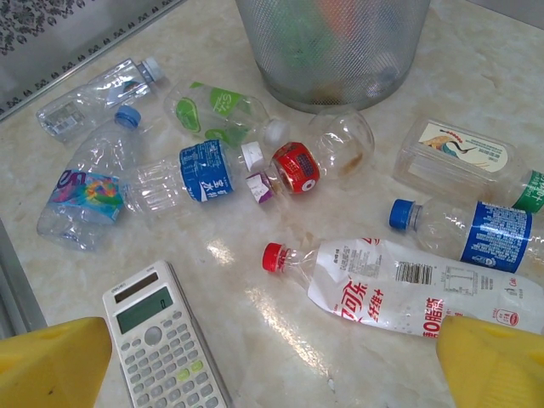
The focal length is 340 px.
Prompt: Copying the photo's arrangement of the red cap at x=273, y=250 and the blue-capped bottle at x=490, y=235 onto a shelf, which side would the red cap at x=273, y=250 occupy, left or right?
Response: left

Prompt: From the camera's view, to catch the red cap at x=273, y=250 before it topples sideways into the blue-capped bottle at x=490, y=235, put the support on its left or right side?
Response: right

